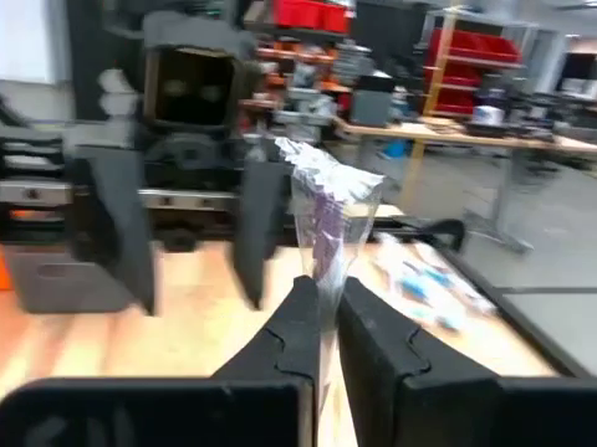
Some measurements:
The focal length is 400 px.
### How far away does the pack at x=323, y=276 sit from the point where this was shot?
10.1 centimetres

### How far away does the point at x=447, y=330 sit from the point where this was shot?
50.6 centimetres

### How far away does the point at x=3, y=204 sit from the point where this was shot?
18.5 centimetres

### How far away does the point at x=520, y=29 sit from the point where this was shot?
472.8 centimetres

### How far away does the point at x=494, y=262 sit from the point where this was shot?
255.0 centimetres

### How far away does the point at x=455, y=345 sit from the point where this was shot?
48.3 centimetres

